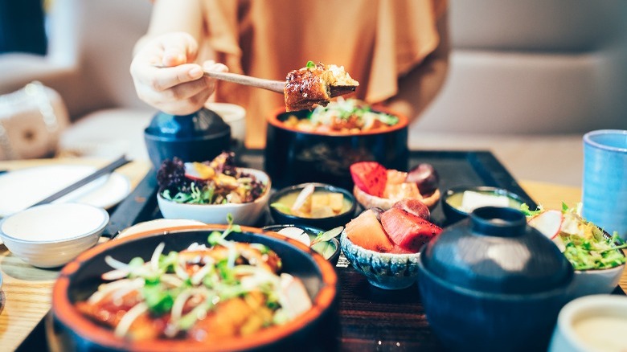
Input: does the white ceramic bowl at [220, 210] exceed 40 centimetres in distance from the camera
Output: yes
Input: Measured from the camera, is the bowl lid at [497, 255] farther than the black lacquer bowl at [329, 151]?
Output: no
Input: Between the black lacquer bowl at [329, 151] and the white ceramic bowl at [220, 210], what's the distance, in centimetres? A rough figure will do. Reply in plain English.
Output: Going straight from the black lacquer bowl at [329, 151] to the white ceramic bowl at [220, 210] covers 16 centimetres.
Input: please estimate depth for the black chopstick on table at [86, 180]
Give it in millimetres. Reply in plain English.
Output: The distance from the camera to the black chopstick on table at [86, 180] is 893 millimetres.
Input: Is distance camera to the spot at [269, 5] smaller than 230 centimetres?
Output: yes
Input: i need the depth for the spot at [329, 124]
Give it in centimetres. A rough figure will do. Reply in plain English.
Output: From where the picture was taken, the spot at [329, 124] is about 91 centimetres away.
